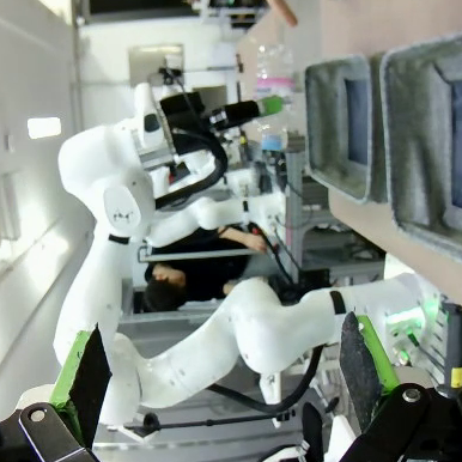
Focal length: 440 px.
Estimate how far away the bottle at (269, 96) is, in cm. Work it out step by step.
Real size ~ 5.8 cm
Edges: (255, 95), (292, 98)
Size in the image = sqrt((292 - 255)**2 + (98 - 95)**2) = 37 px
Distance = focal length * real size / size in the image = 440 * 5.8 / 37 = 69.0 cm
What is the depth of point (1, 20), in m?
3.331
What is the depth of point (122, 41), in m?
6.179
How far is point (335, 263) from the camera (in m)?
2.030
